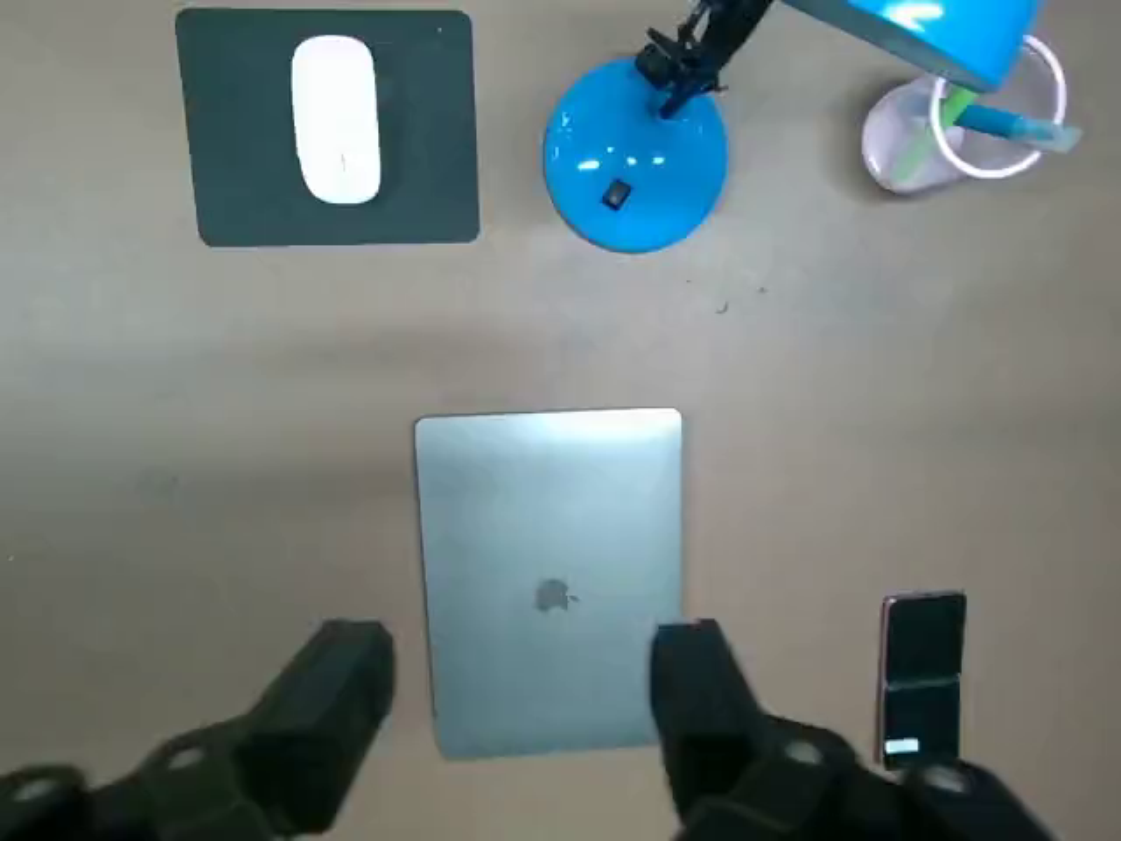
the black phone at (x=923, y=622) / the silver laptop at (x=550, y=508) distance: 35.0 cm
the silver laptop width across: 21.3 cm
